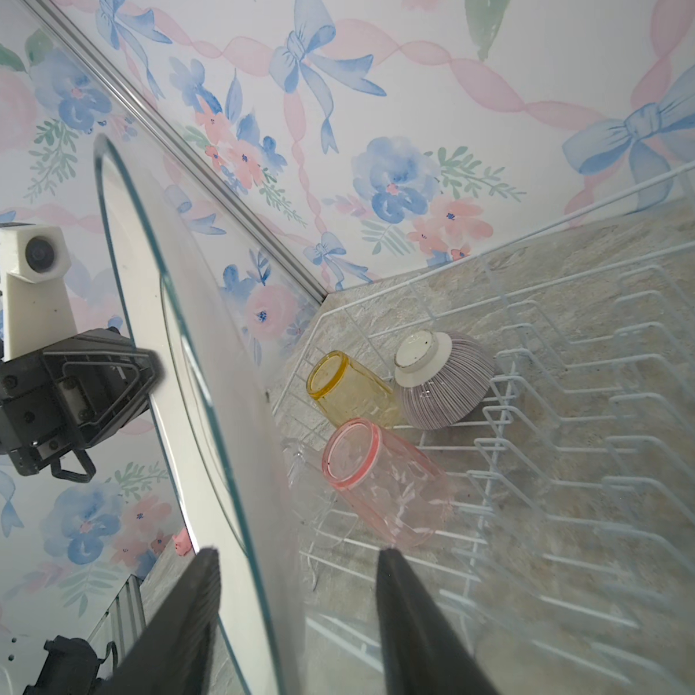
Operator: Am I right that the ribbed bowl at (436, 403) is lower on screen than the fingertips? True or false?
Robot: False.
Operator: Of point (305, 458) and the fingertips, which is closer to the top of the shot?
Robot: Point (305, 458) is nearer the top of the shot than the fingertips.
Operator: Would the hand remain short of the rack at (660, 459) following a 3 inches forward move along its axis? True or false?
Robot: True.
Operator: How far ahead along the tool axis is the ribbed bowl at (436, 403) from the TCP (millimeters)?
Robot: To be level with the ribbed bowl at (436, 403), the gripper must still advance 255 millimeters.
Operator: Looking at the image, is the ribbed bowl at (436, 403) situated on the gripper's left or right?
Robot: To reach the ribbed bowl at (436, 403), the hand has to go right.
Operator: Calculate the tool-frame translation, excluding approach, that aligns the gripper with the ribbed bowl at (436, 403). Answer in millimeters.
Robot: To center the ribbed bowl at (436, 403) on the tool axis, the gripper moves 141 millimeters right and 131 millimeters down.
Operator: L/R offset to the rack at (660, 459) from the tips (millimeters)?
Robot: The left/right gap between the gripper fingers and the rack at (660, 459) measures 254 millimeters right.
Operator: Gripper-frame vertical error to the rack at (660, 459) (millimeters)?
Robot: The up/down move of the end effector in its own frame that lines it up with the rack at (660, 459) is 98 millimeters down.
